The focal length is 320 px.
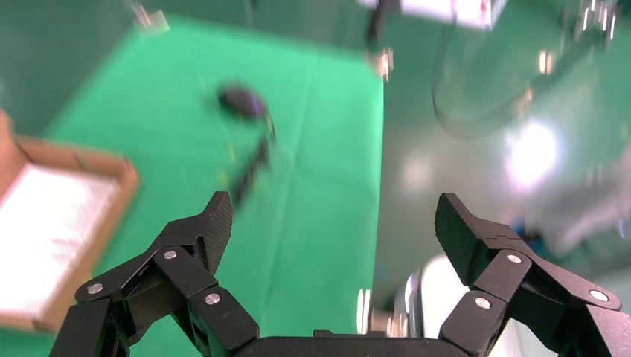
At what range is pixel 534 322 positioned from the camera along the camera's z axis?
0.340ft

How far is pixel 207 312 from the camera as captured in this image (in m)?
0.081

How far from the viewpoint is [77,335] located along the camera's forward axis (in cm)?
7.6

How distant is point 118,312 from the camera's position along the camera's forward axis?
9.2 centimetres

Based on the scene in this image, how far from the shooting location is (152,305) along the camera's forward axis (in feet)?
0.336

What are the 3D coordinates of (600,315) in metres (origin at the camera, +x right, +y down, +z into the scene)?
(0.074, 0.035, 0.085)

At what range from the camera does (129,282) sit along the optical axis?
95 mm

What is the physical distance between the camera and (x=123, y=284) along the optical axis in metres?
0.093

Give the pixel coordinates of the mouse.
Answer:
(240,100)

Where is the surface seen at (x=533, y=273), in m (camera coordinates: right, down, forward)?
(0.073, 0.031, 0.106)

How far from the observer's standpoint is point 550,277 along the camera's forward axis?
0.329ft
